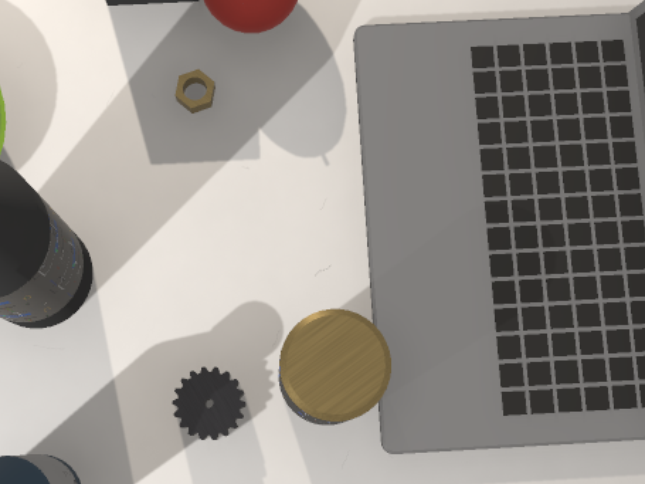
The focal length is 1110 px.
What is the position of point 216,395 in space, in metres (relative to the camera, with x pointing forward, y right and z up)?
(0.743, -0.071, -0.102)

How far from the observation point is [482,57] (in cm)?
80.4

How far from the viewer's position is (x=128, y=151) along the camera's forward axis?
794 mm

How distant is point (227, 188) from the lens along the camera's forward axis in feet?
2.598

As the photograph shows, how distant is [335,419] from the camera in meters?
0.648

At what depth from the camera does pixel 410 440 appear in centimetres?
75.4

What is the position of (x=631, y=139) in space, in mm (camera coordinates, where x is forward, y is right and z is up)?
(798, 220, 73)

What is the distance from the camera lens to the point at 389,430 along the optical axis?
0.754m

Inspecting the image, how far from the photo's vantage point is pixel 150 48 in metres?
0.808

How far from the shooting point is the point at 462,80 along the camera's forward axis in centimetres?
80.1

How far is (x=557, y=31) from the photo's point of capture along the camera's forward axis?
0.811 metres
